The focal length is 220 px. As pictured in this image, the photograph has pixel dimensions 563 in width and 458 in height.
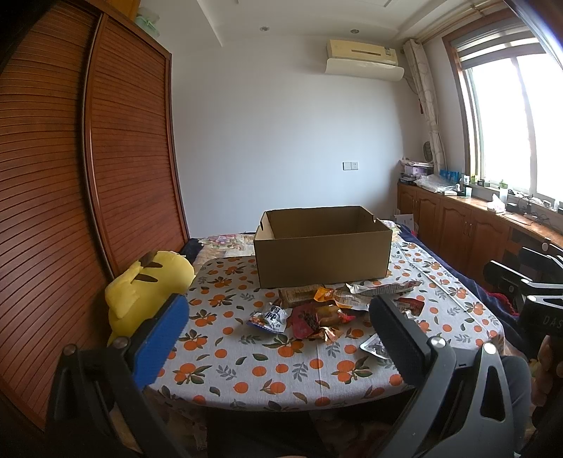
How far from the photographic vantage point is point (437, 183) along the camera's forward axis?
160.7cm

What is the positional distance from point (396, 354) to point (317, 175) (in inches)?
88.68

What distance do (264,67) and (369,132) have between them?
52.71 inches

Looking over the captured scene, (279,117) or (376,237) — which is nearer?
(376,237)

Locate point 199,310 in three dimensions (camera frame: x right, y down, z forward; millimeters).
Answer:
(-173, 165, 420)

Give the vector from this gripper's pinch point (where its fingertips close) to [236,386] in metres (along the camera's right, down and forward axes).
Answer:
(-0.062, 0.183, 0.116)

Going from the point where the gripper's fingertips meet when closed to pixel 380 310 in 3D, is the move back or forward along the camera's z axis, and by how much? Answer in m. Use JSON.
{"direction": "back", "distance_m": 0.037}

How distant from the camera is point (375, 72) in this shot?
1.668 meters

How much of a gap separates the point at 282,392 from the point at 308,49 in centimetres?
266.0

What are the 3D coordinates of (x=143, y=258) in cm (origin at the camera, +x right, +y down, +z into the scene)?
(-48.9, 9.1, 66.1)

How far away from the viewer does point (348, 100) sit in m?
1.914

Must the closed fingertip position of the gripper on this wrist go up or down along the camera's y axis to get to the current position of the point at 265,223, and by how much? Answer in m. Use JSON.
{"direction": "up", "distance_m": 0.062}

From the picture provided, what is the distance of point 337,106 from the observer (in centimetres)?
194.1

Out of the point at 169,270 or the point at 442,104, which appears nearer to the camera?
the point at 169,270

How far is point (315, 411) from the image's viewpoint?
22.4 cm

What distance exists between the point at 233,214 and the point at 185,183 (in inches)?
25.91

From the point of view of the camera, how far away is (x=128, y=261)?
0.727m

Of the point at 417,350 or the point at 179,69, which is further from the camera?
the point at 179,69

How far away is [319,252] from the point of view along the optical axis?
1.478 feet

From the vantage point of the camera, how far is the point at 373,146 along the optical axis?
207.7cm

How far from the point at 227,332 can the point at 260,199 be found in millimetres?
2008

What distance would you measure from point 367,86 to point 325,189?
4.319 ft

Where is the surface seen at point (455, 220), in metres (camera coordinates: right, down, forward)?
(1.409, -0.104, 1.314)

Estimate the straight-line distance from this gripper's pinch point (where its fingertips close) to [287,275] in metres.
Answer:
0.350

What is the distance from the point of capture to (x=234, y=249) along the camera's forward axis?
4.319 ft

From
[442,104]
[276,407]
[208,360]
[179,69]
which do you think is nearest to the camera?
[276,407]

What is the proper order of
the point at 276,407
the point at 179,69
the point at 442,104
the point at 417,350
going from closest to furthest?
1. the point at 417,350
2. the point at 276,407
3. the point at 442,104
4. the point at 179,69
